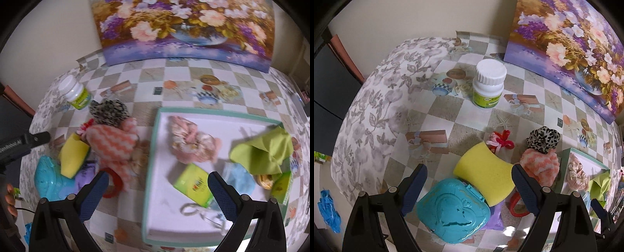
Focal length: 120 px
If I'm looking through this camera, how far away is the blue cloth at <240, 180>?
Answer:
Roughly 5.8 in.
Quick sanity check: point <164, 143> more than 20 in out from the camera? Reply YES or NO.
Answer:
NO.
Is the purple pouch at <85, 176> out past 14 in from the camera? Reply YES or NO.
Answer:
NO.
How far into the scene is point <183, 43>, counting from the camera?
Answer:
Roughly 10.4 in.
What distance is there between the purple pouch at <85, 176> and point <121, 211>?
Answer:
Roughly 3.7 in.
